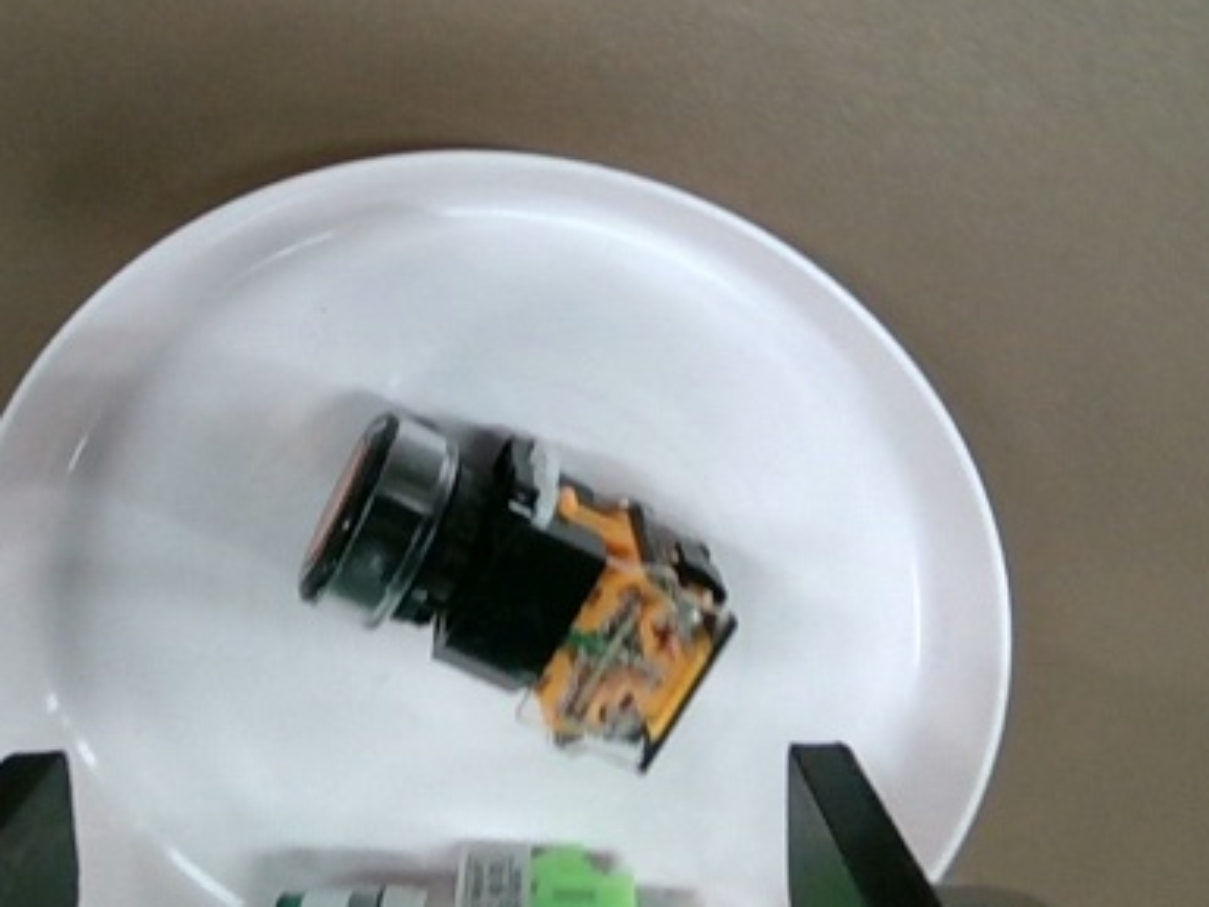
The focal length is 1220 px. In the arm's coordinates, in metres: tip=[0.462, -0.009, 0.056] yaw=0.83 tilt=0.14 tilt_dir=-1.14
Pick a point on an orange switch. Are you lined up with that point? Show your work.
Orange switch: pixel (504, 588)
Where the gripper would land: (451, 648)
Error right in the picture ≈ 0.009 m
Error up in the picture ≈ 0.011 m
Picture right, in the arm's axes = (cos(yaw), sin(yaw)) = (cos(0.83), sin(0.83)) = (0.675, 0.738)
Picture up, in the arm's axes = (-sin(yaw), cos(yaw)) = (-0.738, 0.675)
Move = error right * picture right + error up * picture up = 0.009 * (0.675, 0.738) + 0.011 * (-0.738, 0.675) = (-0.002, 0.014) m
New position = tip + move = (0.462, -0.009) + (-0.002, 0.014) = (0.460, 0.005) m
Distance to move = sqrt((-0.002)^2 + 0.014^2) = 0.014 m
Lined up (within 0.02 m)? 0.014 < 0.02, so yes
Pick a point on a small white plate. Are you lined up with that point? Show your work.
Small white plate: pixel (504, 243)
Where the gripper would land: (451, 648)
Error right in the picture ≈ 0.008 m
Error up in the picture ≈ 0.062 m
Picture right, in the arm's axes = (cos(yaw), sin(yaw)) = (cos(0.83), sin(0.83)) = (0.675, 0.738)
Picture up, in the arm's axes = (-sin(yaw), cos(yaw)) = (-0.738, 0.675)
Move = error right * picture right + error up * picture up = 0.008 * (0.675, 0.738) + 0.062 * (-0.738, 0.675) = (-0.040, 0.048) m
New position = tip + move = (0.462, -0.009) + (-0.040, 0.048) = (0.422, 0.039) m
Distance to move = sqrt((-0.040)^2 + 0.048^2) = 0.062 m
Lined up (within 0.02 m)? 0.062 >= 0.02, so no
